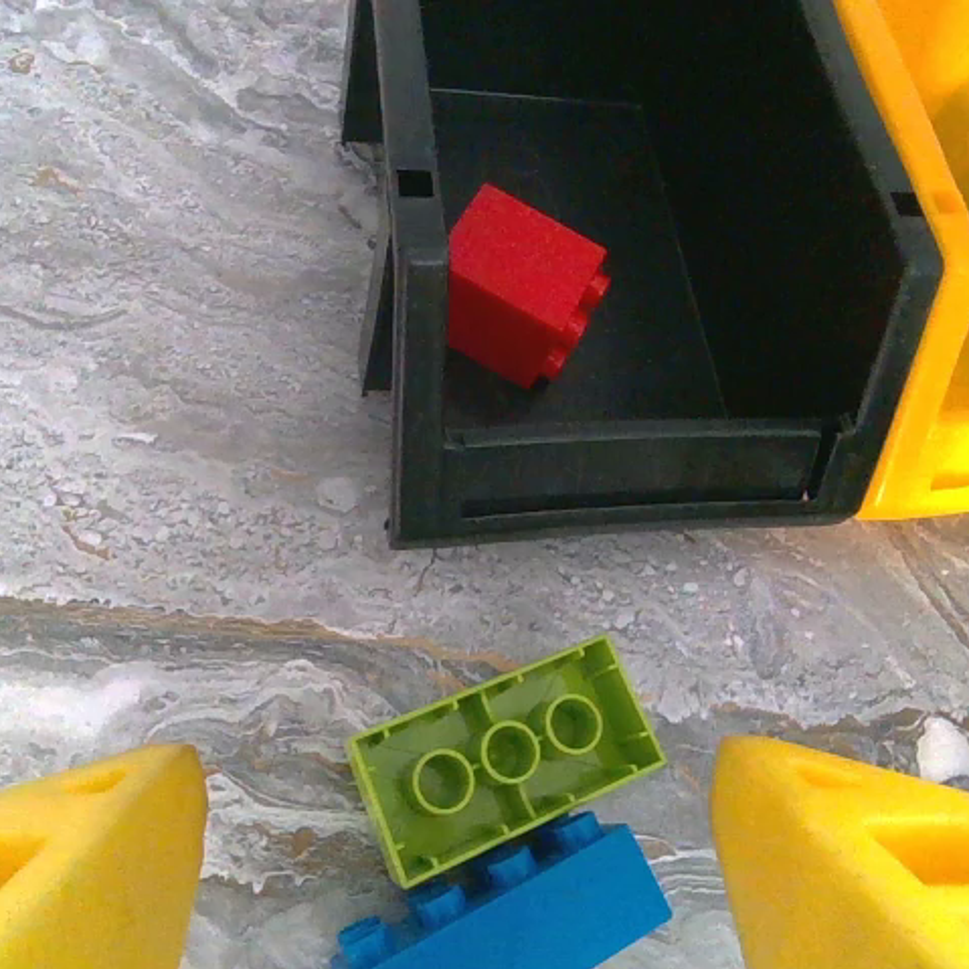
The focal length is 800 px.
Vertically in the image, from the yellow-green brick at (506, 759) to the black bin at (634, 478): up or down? up
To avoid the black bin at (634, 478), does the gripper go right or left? left
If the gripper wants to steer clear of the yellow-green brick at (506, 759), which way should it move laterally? left
